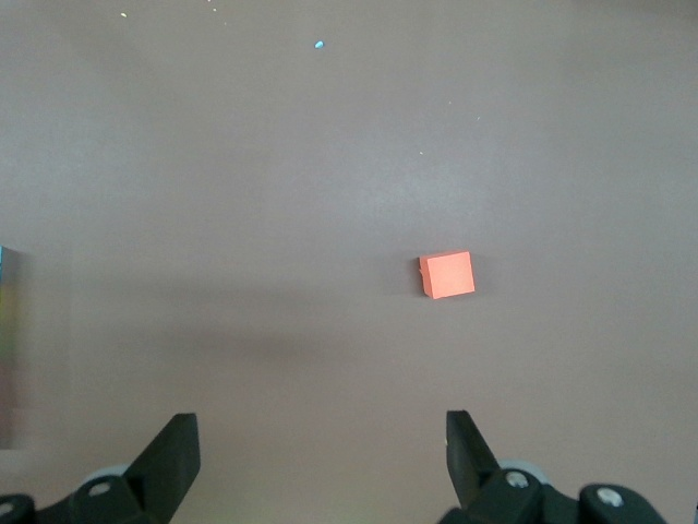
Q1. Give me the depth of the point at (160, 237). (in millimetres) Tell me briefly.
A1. Measured from the camera, the point at (160, 237) is 646 mm away.

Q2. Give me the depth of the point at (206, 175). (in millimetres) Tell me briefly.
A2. Measured from the camera, the point at (206, 175) is 640 mm away.

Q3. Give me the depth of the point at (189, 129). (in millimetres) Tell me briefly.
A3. Measured from the camera, the point at (189, 129) is 634 mm away.

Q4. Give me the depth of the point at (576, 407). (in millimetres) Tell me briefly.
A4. Measured from the camera, the point at (576, 407) is 688 mm away.

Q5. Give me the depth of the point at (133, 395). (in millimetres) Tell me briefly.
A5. Measured from the camera, the point at (133, 395) is 666 mm away.

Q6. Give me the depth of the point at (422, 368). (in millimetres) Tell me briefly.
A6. Measured from the camera, the point at (422, 368) is 677 mm away.

